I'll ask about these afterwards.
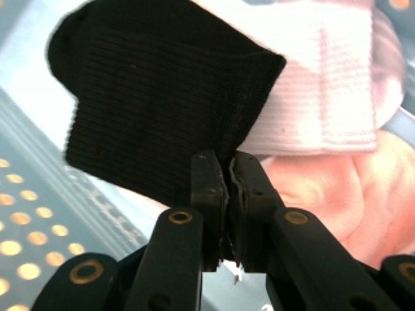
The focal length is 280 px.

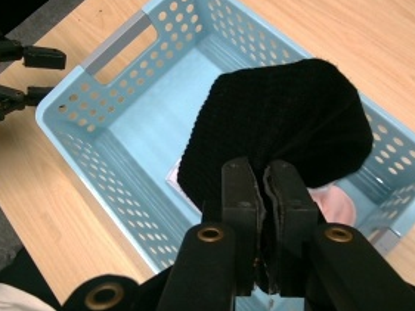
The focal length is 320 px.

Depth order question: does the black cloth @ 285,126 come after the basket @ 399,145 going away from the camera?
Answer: No
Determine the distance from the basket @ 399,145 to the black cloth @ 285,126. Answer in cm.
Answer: ~18.3 cm
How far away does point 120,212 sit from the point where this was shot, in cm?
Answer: ~26.9 cm
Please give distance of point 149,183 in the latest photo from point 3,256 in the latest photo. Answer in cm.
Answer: ~34.0 cm
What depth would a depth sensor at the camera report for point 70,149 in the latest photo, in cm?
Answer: ~29.8 cm
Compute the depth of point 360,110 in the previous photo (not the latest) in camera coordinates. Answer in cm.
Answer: ~12.4 cm
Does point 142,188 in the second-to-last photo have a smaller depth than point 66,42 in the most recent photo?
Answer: Yes
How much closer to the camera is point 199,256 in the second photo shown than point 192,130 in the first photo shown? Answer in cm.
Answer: 5.7 cm
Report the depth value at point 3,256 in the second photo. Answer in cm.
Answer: ~52.3 cm
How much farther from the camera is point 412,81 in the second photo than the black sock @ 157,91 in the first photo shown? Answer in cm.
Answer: 18.1 cm
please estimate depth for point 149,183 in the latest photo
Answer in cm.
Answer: ~34.8 cm
